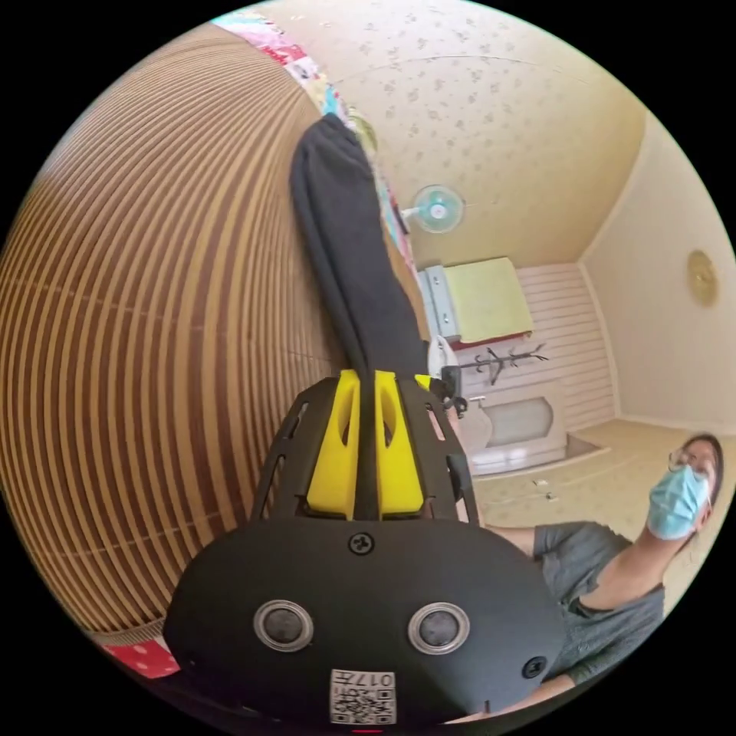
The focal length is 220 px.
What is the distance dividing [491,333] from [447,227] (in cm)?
146.5

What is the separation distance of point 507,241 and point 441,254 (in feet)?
2.908

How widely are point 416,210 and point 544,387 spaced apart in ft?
8.851

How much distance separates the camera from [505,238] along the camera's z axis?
2014mm

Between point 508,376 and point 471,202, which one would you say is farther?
point 508,376

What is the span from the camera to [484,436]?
2.619 metres

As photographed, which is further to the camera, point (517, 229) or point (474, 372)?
point (474, 372)

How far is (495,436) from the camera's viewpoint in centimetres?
257.8

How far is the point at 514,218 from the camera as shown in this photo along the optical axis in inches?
66.48

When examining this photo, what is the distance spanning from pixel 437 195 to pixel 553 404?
9.536 feet

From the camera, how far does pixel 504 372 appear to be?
2.592 m

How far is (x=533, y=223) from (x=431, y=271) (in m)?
1.446

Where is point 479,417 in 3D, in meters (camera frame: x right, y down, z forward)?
(1.433, 0.559, 2.657)

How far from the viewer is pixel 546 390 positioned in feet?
7.903

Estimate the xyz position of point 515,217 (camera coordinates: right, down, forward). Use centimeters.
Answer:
(156.7, -172.8, 166.5)

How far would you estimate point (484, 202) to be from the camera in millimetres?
1544

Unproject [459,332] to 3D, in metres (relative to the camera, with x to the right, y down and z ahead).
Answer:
(1.037, -0.513, 2.422)

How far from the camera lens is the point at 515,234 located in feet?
6.296

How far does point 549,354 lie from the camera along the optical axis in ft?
7.934

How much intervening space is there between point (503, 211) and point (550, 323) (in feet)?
5.706

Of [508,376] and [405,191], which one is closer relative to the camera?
[405,191]
